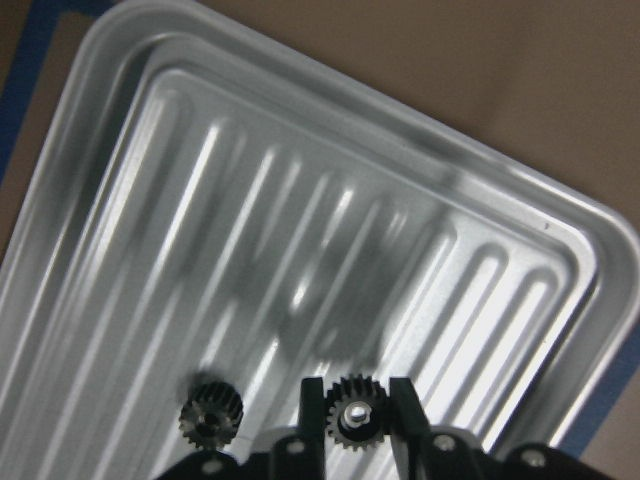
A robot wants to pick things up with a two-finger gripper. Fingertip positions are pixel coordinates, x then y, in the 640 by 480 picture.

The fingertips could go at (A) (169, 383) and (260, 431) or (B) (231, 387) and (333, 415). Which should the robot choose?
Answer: A

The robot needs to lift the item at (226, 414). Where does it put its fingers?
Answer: [[207, 366], [219, 451]]

